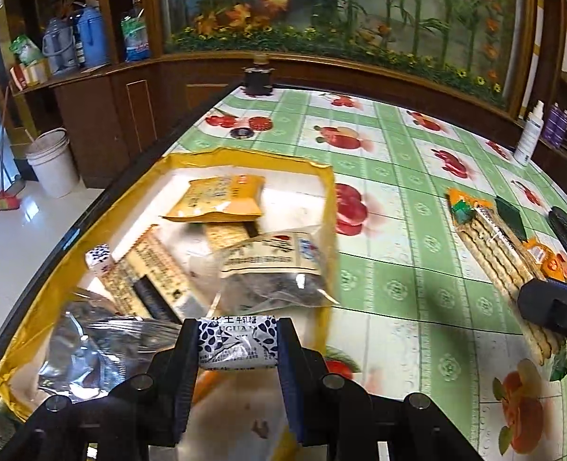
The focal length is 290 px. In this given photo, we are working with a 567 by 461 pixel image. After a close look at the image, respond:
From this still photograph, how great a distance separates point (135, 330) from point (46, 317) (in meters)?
0.09

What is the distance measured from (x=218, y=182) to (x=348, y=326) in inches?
6.90

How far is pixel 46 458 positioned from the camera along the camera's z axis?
32 millimetres

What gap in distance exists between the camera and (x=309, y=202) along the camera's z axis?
306 millimetres

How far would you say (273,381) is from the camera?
16.8 cm

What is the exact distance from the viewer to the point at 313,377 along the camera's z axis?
83 millimetres

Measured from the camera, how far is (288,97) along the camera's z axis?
58.1 cm

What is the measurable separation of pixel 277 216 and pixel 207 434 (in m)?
0.20

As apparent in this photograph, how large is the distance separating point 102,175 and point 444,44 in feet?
6.51

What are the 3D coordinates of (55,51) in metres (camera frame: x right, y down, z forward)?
(-1.106, -0.977, 0.937)

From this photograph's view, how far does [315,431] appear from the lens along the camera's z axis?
0.06 metres

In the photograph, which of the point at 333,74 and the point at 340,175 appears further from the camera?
the point at 333,74

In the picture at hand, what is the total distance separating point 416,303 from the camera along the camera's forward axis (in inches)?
8.90

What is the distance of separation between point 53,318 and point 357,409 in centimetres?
20.9

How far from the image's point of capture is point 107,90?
43.15 inches

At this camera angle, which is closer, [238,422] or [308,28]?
[238,422]

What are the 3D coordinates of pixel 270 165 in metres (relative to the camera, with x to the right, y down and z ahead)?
(-0.012, -0.068, 0.297)

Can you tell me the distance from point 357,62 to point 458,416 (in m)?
1.32

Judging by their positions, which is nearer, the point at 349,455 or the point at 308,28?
the point at 349,455

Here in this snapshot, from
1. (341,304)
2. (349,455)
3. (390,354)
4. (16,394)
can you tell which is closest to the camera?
(349,455)

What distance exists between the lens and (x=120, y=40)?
3.520 ft

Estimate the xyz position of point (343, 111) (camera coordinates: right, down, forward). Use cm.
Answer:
(12.7, -23.7, 54.3)

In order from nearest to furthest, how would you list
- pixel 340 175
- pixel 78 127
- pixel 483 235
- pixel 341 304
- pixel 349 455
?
pixel 349 455 → pixel 341 304 → pixel 483 235 → pixel 340 175 → pixel 78 127
